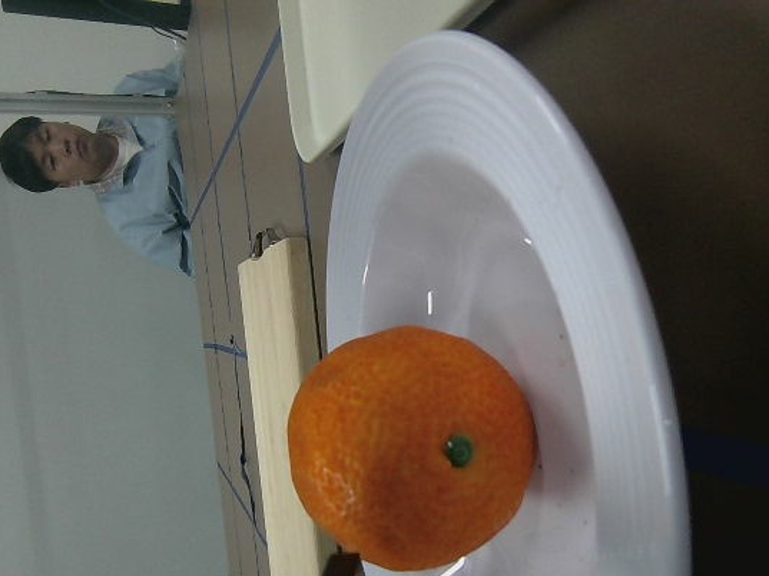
The orange at (414, 443) is roughly seven centimetres across.
The camera is separated from the white round plate at (477, 228) by twenty centimetres.
